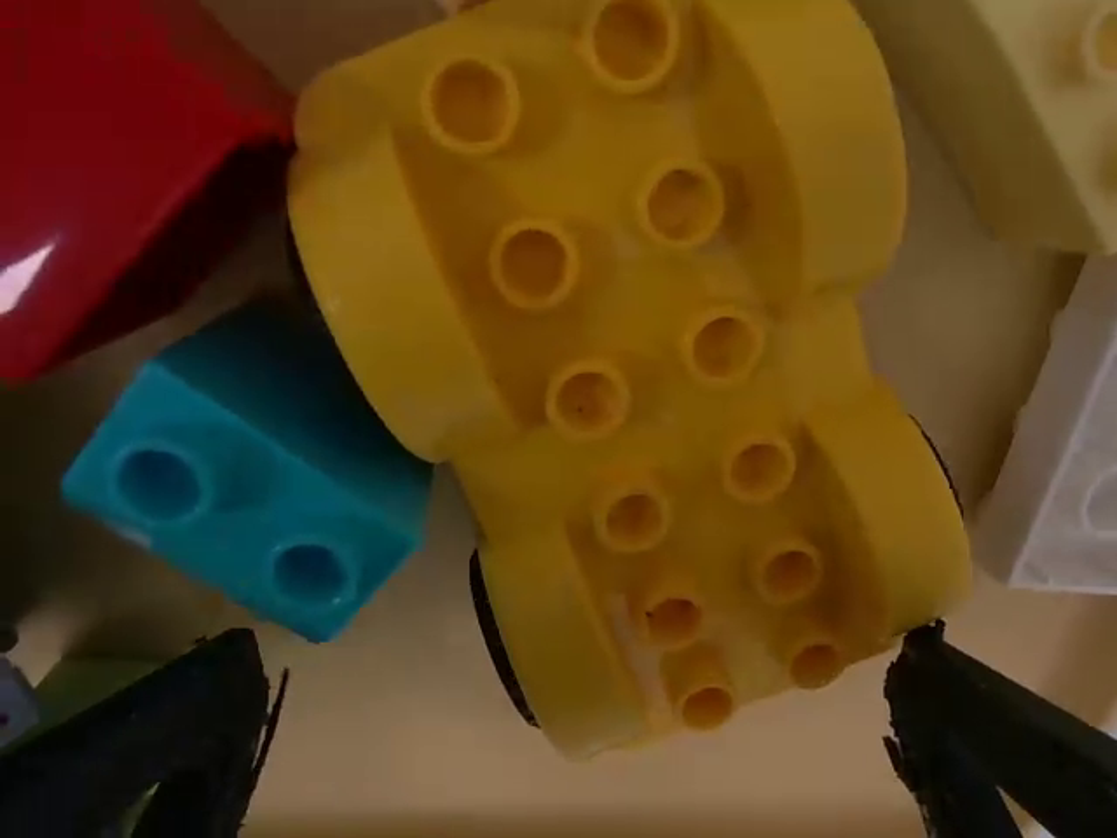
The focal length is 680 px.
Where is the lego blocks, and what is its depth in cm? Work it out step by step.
Location: (655, 281)
Edge pixels: (403, 446), (898, 242)
Size in the image = √((898 - 403)² + (446 - 242)²) = 535 px
Physical size ≈ 5.6 cm
Distance = focal length × physical size / size in the image = 680 × 5.6 / 535 = 7.1 cm
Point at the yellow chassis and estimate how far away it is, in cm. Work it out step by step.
Location: (672, 411)
Edge pixels: (405, 446), (900, 241)
Size in the image = √((900 - 405)² + (446 - 241)²) = 536 px
Physical size ≈ 5.6 cm
Distance = focal length × physical size / size in the image = 680 × 5.6 / 536 = 7.1 cm
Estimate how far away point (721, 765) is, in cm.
12.9
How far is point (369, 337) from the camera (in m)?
0.065
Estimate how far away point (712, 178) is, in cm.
6.8
